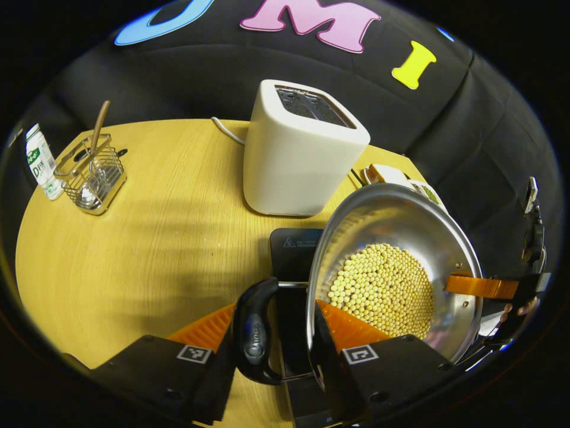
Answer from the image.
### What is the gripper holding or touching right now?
the black handle of a metal pot

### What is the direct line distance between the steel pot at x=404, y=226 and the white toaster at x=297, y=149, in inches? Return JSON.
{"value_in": 7.4}

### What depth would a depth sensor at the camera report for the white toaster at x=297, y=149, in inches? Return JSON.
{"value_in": 7.0}

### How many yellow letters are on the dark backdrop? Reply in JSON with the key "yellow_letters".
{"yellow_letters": 1}

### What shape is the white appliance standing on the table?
It is a boxy, upright block with rounded corners.

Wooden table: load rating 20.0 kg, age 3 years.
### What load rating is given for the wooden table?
20.0 kg

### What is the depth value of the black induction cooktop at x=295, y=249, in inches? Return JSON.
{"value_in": 8.5}

